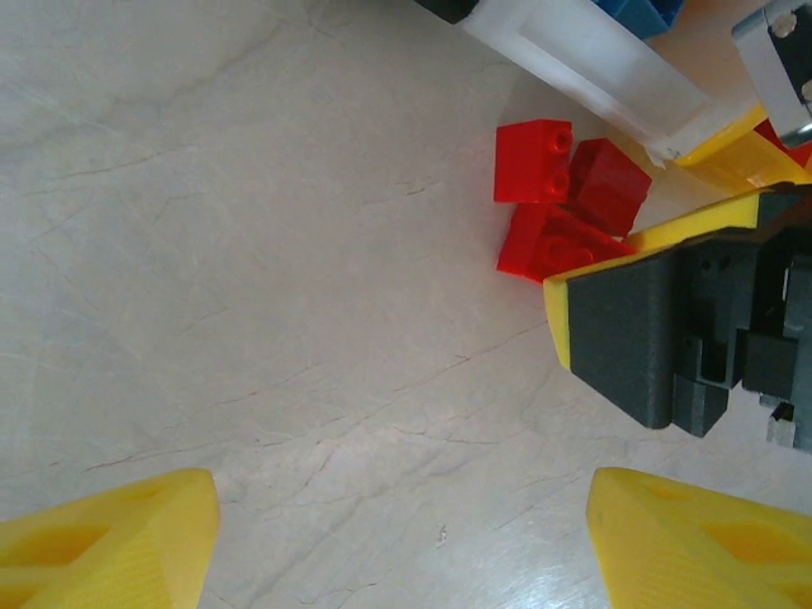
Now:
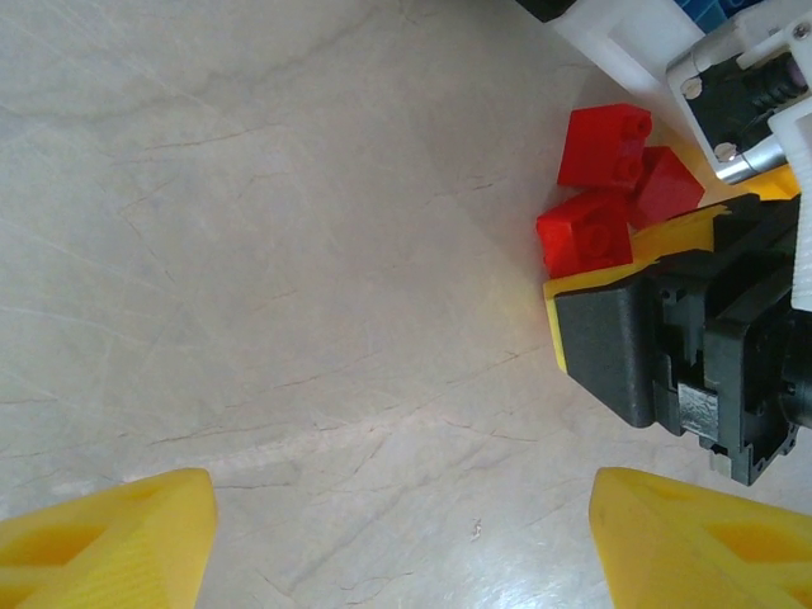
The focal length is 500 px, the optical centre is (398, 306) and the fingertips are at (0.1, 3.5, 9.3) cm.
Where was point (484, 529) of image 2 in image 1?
[449, 535]
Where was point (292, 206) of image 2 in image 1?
[213, 225]
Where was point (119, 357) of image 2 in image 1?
[44, 386]
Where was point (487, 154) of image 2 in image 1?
[416, 159]
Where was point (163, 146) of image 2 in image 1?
[70, 175]
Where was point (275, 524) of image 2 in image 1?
[226, 542]
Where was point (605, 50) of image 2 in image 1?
[521, 47]
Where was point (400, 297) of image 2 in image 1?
[336, 308]
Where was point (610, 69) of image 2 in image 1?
[531, 66]
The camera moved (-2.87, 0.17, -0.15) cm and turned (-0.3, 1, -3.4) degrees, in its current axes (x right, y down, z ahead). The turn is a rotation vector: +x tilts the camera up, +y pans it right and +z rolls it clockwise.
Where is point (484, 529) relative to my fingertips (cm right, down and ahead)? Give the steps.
Same point in image 1: (449, 535)
Lens distortion: small
Without the rotation = (449, 535) rotated by (0.3, -1, 3.4) degrees = (427, 534)
Parallax in x = 427 - 484 = -57 px
Pixels from centre = 427 - 398 = 29 px
Depth = (focal length × move right - pixels from centre × move ahead) / parallax = (500 × (-2.87) - 29 × (-0.15)) / (-57) = (-1435 - (-4.35)) / (-57) = -1430.65 / (-57) = 25.1 cm
Right of the camera = (x - centre x) × depth / focal length = (484 - 398) × 25.1 / 500 = 4.3 cm
Down from the camera = (y - centre y) × depth / focal length = (529 - 306) × 25.1 / 500 = 11.2 cm
Offset = (right, down, depth) - fingertips = (4.3, 11.2, 25.1) - (0.1, 3.5, 9.3) = (4.2, 7.7, 15.8) cm
If I closed now, would that point be between the fingertips? no
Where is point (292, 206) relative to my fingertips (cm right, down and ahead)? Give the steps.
Same point in image 1: (213, 225)
Lens distortion: small
Without the rotation = (213, 225) rotated by (0.3, -1, 3.4) degrees = (208, 211)
Parallax in x = 208 - 292 = -84 px
Pixels from centre = 208 - 398 = -190 px
Depth = (focal length × move right - pixels from centre × move ahead) / parallax = (500 × (-2.87) - (-190) × (-0.15)) / (-84) = (-1435 - 28.5) / (-84) = -1463.5 / (-84) = 17.4 cm
Right of the camera = (x - centre x) × depth / focal length = (292 - 398) × 17.4 / 500 = -3.7 cm
Down from the camera = (y - centre y) × depth / focal length = (206 - 306) × 17.4 / 500 = -3.5 cm
Offset = (right, down, depth) - fingertips = (-3.7, -3.5, 17.4) - (0.1, 3.5, 9.3) = (-3.8, -7.0, 8.1) cm
If I closed now, would that point be between the fingertips? no
